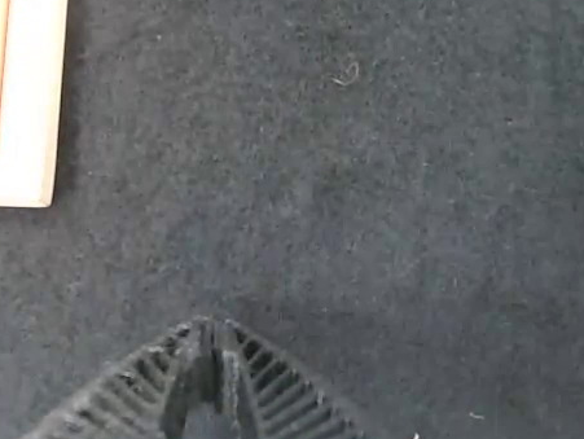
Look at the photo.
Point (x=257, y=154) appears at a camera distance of 5in.
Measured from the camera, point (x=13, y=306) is 5in away.
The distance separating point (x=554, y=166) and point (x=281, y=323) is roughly 3in.
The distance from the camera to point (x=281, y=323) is 5in.
